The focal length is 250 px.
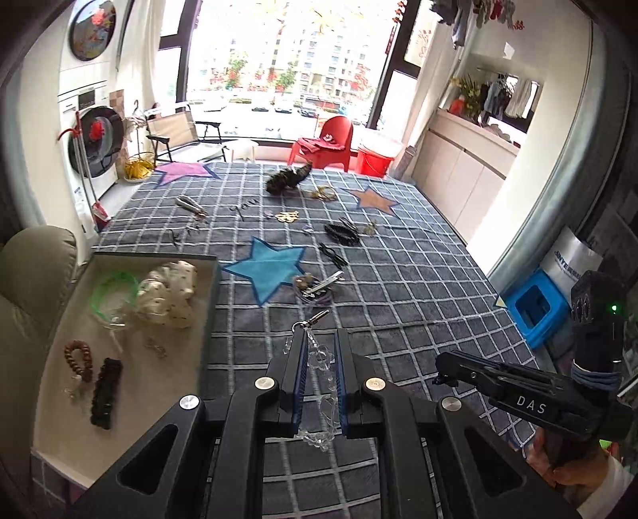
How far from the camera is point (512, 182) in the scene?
3.255ft

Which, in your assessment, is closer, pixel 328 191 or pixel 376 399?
pixel 376 399

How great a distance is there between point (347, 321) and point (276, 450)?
0.175 m

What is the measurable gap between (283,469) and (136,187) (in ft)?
6.613

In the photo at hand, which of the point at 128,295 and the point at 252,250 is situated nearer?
the point at 128,295

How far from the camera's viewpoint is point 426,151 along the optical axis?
1896 millimetres

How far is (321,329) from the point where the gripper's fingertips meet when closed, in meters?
0.158

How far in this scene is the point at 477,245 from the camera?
4.312 feet

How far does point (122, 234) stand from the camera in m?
0.320

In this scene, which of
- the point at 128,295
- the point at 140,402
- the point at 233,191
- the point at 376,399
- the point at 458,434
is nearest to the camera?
the point at 458,434

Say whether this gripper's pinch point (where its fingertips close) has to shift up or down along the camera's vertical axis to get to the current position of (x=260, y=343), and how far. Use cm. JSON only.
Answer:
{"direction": "down", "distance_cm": 4.2}

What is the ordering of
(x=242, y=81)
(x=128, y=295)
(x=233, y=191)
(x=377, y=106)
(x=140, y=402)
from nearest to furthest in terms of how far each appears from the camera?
(x=140, y=402), (x=128, y=295), (x=233, y=191), (x=242, y=81), (x=377, y=106)

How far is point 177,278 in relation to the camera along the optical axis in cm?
22.3

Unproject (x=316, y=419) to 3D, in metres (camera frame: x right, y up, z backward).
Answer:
(-0.005, -0.141, -0.208)

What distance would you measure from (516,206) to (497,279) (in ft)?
1.369

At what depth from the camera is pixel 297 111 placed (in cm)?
182.4

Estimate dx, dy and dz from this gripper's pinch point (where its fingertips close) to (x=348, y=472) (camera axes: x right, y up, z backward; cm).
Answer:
(2.5, -14.9, -4.3)

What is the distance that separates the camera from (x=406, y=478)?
0.040 meters

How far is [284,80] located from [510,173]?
1844 millimetres

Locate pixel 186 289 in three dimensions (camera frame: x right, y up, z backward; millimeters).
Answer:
(-137, -16, -224)

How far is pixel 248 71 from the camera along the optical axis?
57.73 inches

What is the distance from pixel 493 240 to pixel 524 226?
0.978ft

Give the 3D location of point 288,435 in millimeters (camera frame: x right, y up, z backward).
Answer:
(-11, -51, -65)

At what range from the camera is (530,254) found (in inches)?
34.37

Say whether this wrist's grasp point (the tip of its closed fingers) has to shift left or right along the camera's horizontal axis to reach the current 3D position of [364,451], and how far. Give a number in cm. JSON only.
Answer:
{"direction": "right", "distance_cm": 4.1}

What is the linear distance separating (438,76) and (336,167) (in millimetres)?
1287

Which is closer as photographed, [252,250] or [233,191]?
[252,250]
